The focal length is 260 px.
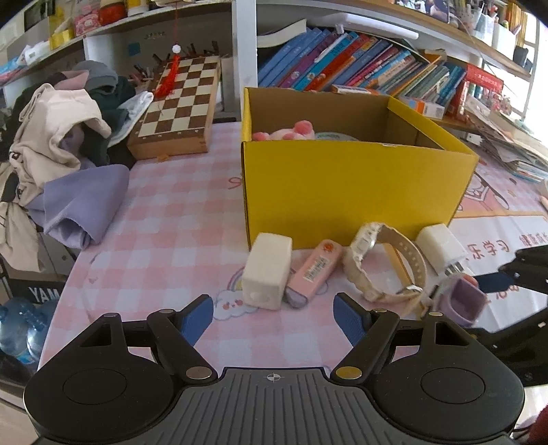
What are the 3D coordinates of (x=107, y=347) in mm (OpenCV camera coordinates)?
(-53, 35, 63)

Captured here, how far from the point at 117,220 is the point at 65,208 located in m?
0.076

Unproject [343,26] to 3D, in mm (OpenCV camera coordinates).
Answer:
(153, -473, 417)

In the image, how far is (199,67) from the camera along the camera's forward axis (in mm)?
449

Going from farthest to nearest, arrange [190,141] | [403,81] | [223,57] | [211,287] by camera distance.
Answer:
1. [403,81]
2. [223,57]
3. [190,141]
4. [211,287]

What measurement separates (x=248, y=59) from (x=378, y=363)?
0.556 m

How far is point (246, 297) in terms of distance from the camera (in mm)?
203

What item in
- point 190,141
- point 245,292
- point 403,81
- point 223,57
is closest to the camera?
point 245,292

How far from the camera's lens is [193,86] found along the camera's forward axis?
42.3cm

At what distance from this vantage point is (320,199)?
0.704 feet

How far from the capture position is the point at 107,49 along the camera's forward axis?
0.460 metres

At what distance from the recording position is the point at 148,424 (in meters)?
0.038

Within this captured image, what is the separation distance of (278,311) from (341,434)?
172 mm

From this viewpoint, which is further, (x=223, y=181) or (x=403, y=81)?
(x=403, y=81)

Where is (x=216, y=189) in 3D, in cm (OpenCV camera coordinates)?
(-7.9, -6.3, 33.7)

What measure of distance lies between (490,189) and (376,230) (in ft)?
1.301

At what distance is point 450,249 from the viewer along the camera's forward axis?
224 millimetres

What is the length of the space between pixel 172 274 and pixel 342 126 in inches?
12.92

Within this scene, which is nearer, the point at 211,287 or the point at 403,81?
the point at 211,287

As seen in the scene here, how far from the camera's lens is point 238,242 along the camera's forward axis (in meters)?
0.266

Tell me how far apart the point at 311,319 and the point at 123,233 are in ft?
0.781

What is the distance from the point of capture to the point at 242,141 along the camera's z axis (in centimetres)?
17.8

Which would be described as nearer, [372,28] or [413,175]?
[413,175]
